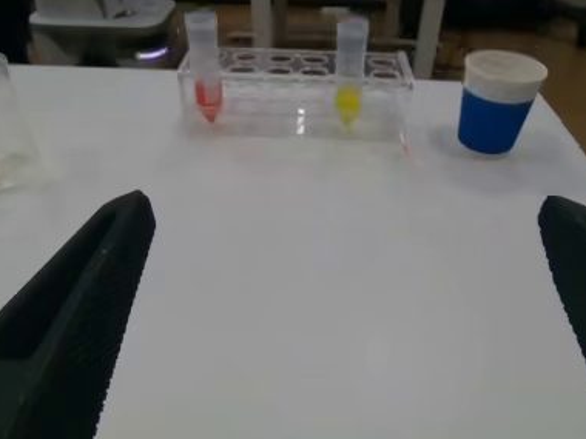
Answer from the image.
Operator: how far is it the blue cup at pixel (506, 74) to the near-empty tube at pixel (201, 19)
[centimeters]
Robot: 31.1 centimetres.
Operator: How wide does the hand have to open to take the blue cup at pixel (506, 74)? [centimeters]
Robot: 6.4 centimetres.
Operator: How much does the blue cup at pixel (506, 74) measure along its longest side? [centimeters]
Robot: 10.4 centimetres.
